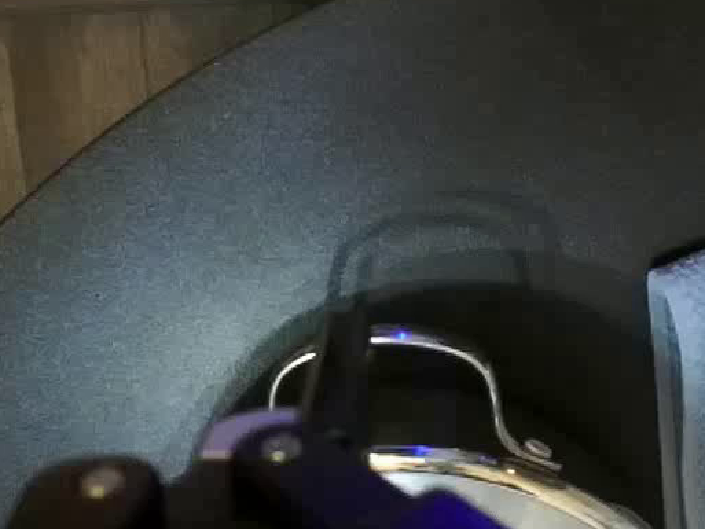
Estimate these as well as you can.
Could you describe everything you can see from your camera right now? I'm looking down at a dark, grey-blue surface with a curved edge, with wood-look flooring beyond it at the top left. At the bottom is a round container with a shiny metal rim and a looped metal handle that casts a shadow, partly hidden by dark, blurry parts of my gripper. A pale bluish object is partly in view at the right edge.
How far is the point at pixel column 546, row 518 from me, looking through this camera in cm? 32.5
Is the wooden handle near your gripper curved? It's curved, but it's shiny metal, not wood.
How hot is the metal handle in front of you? I can't tell its temperature from a photo.
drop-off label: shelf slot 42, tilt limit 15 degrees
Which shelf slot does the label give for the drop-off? Slot 42.
Find the distance between point column 30, row 267 and the camera. (in cm) 44.5
Along the viewing direction, how far away is point column 401, row 88 in cm? 41.4
